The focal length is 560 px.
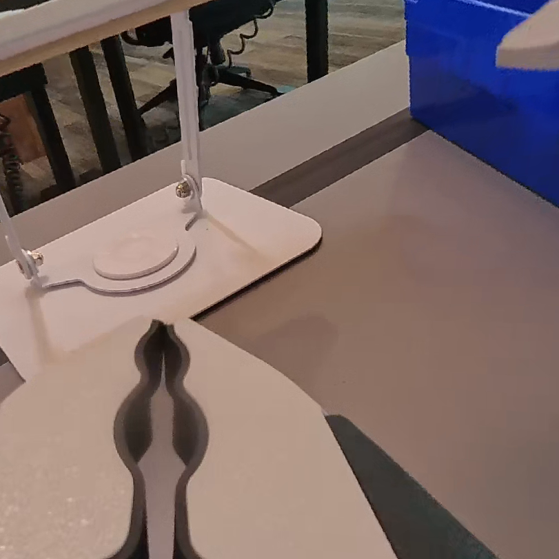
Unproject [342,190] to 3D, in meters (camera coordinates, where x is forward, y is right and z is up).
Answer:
(0.456, 0.042, 0.063)

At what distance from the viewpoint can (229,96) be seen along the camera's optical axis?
296.1 centimetres

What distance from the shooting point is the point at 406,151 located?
0.50m

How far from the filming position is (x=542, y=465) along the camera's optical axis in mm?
241

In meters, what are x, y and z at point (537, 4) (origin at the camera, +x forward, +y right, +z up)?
(0.545, 0.198, 0.215)

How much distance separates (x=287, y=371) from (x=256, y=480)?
0.22 meters

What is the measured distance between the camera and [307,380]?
288mm

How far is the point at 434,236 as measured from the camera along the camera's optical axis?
39.1 cm

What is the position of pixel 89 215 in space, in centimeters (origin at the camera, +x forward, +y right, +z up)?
(46.5, -16.5, 5.3)

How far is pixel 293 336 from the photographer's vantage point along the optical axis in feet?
1.04

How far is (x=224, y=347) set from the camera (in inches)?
4.40

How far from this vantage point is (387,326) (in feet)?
1.05

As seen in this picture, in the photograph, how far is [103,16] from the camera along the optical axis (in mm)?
292
